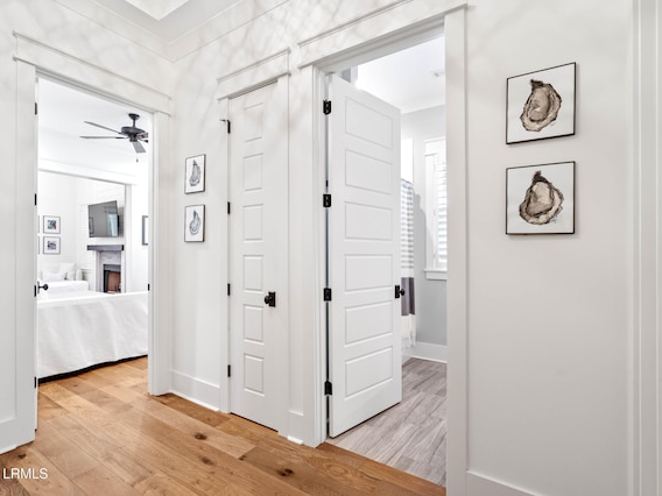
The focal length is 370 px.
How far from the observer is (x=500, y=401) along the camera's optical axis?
5.59ft

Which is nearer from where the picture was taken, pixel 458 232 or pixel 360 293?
pixel 458 232

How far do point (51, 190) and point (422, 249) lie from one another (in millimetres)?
6909

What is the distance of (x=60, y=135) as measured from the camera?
5.29 metres

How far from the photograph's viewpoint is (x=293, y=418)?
7.84 feet

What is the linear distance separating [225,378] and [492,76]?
8.57 feet

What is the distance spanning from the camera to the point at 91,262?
22.3ft

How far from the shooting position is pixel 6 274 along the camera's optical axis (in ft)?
7.43

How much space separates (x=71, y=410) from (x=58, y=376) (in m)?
0.97

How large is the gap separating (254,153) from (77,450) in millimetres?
2205

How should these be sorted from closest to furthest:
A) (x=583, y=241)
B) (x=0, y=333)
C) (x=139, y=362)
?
1. (x=583, y=241)
2. (x=0, y=333)
3. (x=139, y=362)

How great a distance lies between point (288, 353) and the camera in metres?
2.44

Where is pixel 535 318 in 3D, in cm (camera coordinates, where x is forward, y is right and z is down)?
(163, 91, 31)

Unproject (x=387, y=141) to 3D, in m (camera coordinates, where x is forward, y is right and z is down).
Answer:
(2.93, 0.45, -0.85)

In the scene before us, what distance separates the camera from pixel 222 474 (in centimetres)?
201

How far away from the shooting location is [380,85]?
3904 millimetres

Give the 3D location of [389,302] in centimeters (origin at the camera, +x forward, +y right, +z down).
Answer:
(291, 47, 43)

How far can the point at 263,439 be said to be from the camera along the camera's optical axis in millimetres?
2393

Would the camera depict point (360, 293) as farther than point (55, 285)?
No

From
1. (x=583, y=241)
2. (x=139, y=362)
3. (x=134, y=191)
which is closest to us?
(x=583, y=241)

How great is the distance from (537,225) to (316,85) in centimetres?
156

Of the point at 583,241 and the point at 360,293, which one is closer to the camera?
the point at 583,241

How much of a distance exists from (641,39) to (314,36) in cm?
166
